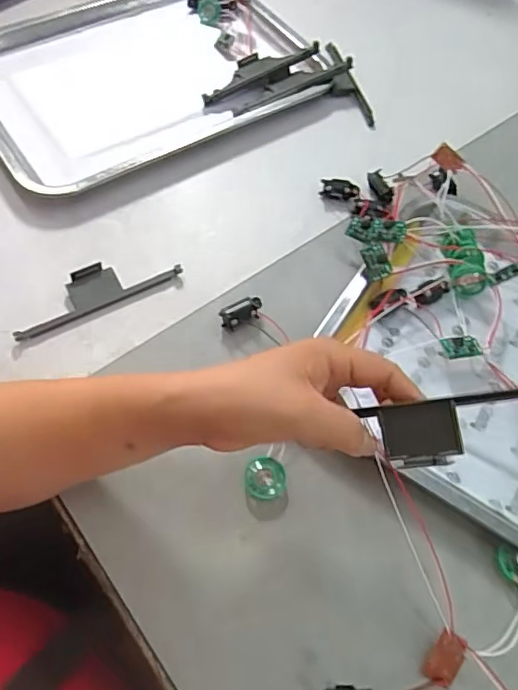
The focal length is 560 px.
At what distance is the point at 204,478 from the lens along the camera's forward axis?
38.4cm

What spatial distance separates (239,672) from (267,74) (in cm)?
53.6

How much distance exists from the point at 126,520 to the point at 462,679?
220 mm

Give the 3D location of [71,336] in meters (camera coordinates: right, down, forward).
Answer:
(-0.145, -0.007, 0.430)

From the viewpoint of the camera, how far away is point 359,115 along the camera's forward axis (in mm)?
590

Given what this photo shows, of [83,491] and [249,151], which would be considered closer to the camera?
[83,491]

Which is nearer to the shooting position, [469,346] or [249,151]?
[469,346]

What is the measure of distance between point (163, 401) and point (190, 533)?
4.70 inches

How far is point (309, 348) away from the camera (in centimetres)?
30.4

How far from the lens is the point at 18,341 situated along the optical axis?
419 mm

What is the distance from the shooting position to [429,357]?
0.446m

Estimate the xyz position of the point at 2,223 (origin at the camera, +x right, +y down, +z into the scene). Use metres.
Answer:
(-0.223, -0.106, 0.477)

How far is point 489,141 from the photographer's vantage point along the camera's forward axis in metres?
0.597

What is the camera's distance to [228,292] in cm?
46.3

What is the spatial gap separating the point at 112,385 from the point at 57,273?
0.571 feet

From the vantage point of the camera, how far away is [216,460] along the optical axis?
38.7cm

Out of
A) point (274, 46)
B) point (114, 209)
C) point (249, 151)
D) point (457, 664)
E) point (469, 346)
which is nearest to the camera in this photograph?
point (457, 664)

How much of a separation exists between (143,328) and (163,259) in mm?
67

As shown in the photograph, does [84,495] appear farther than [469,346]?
No

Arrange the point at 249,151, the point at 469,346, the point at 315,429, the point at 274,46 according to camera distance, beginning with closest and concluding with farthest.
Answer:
the point at 315,429 < the point at 469,346 < the point at 249,151 < the point at 274,46

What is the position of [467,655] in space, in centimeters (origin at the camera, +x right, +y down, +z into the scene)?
(12.0, 17.9, 34.1)

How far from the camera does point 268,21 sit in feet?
2.103

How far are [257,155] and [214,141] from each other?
0.144 ft
